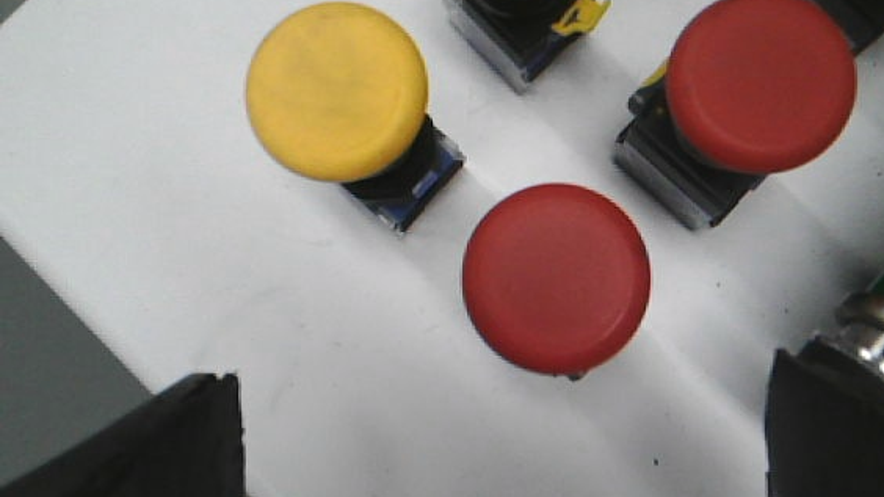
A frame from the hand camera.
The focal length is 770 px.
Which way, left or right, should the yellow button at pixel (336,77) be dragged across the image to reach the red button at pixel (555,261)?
right
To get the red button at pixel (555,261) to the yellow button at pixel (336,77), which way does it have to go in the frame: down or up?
up
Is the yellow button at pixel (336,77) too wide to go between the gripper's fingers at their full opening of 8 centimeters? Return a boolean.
false
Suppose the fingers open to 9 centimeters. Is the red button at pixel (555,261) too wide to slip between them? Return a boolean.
false
